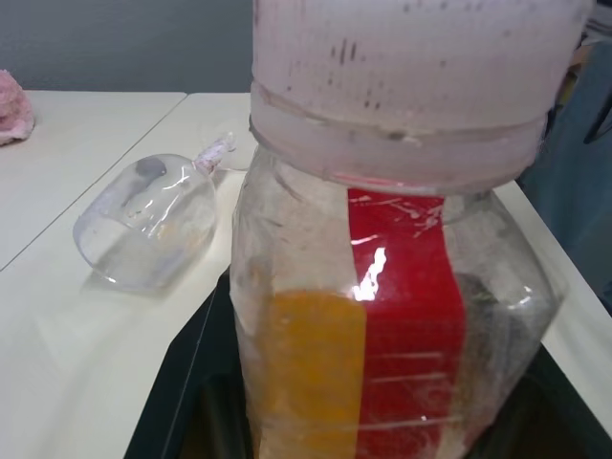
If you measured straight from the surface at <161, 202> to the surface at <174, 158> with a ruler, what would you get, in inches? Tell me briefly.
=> The distance is about 1.3 in.
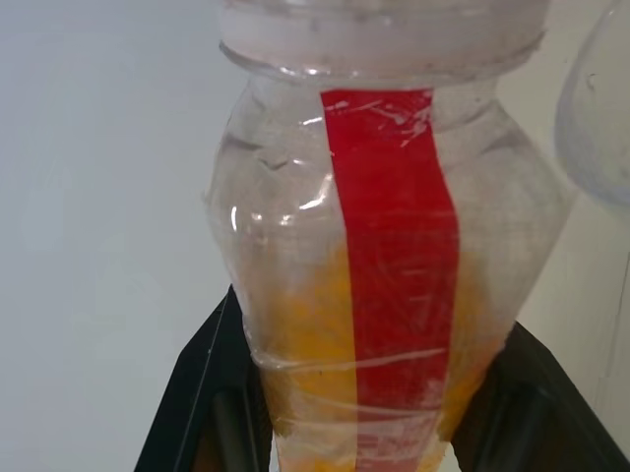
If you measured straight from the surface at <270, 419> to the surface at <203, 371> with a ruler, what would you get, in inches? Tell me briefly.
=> The distance is about 0.7 in.
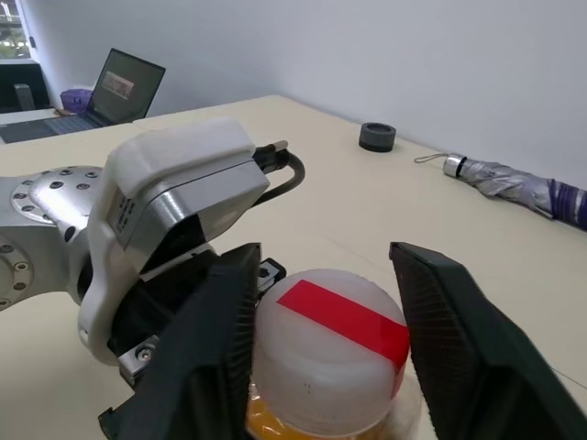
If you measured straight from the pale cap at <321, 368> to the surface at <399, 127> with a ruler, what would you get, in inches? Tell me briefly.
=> The distance is about 28.6 in.
